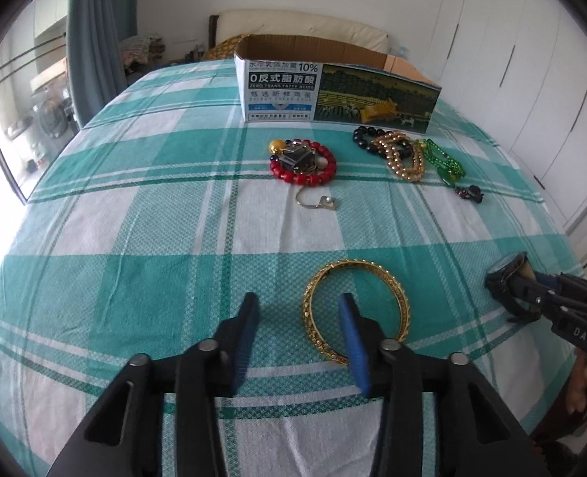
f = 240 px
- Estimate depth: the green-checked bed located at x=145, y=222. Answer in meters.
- 0.157 meters
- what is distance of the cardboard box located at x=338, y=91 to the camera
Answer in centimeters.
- 24.4 centimeters
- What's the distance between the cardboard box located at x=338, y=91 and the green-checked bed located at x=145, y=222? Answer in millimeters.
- 250 millimeters
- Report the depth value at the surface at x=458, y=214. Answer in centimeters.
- 20.2 centimeters
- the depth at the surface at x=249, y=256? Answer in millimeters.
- 150 millimeters
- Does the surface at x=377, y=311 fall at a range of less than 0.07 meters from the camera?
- nope
